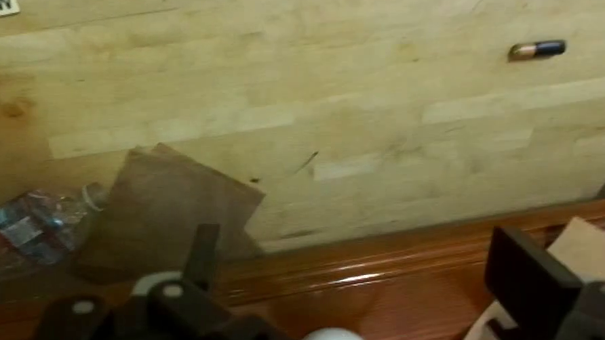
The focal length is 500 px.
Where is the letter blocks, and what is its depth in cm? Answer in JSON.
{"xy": [3, 2], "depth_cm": 39.4}
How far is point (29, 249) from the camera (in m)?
0.461
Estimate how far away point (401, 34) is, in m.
0.462
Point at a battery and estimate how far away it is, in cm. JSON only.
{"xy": [538, 49], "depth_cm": 48.6}
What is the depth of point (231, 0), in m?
0.422
